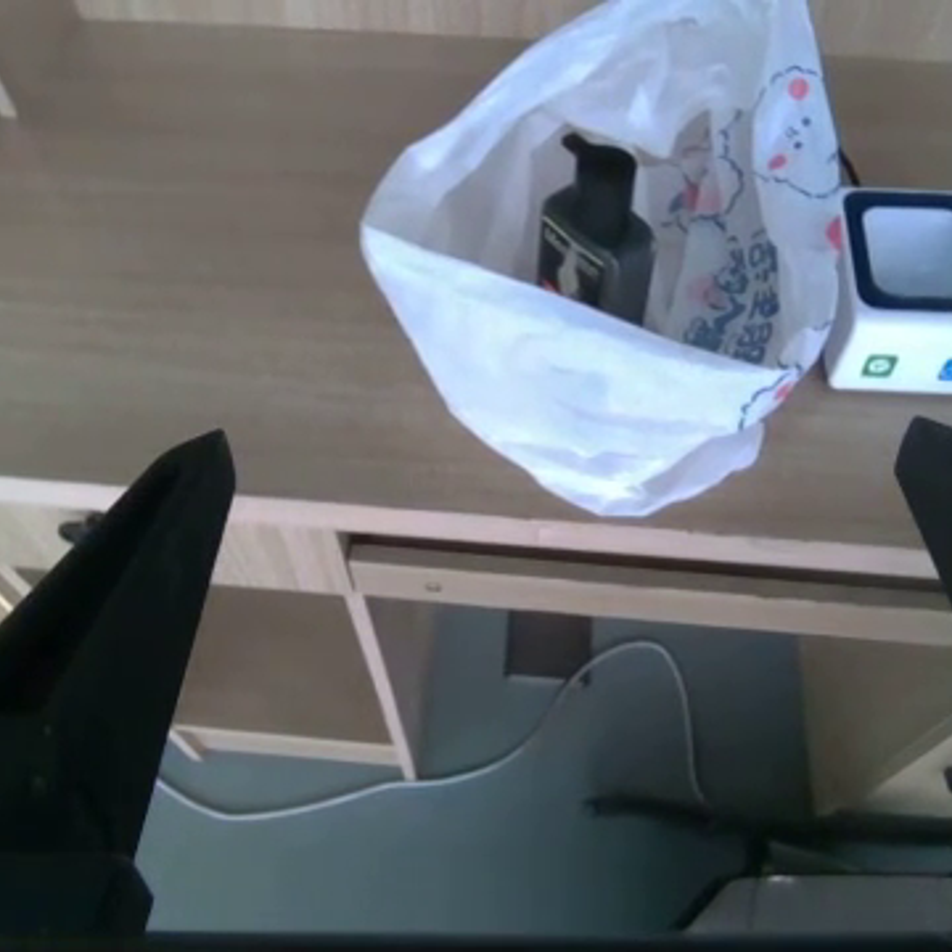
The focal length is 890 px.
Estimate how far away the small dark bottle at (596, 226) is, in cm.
47.4
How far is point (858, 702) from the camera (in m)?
0.958
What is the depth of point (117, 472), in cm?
49.5
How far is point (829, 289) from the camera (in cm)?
46.5
